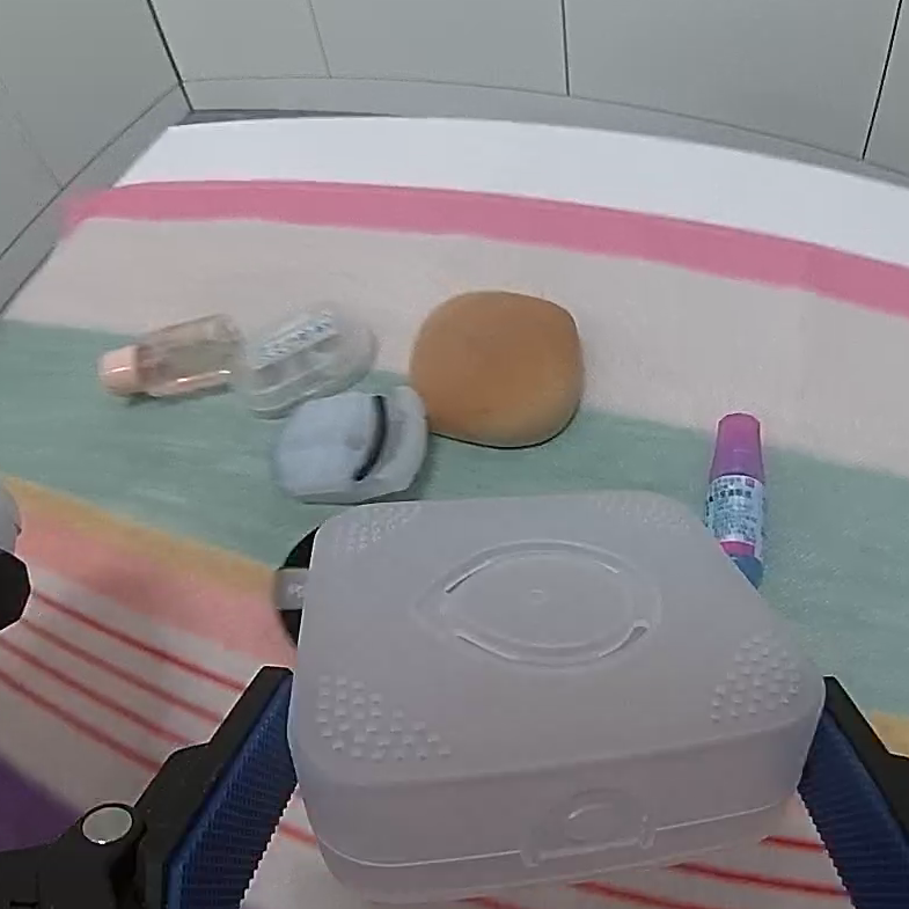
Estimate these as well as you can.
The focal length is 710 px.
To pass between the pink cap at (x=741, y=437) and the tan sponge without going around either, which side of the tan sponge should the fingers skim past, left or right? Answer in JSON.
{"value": "right"}
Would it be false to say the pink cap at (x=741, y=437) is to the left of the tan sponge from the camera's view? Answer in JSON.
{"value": "yes"}
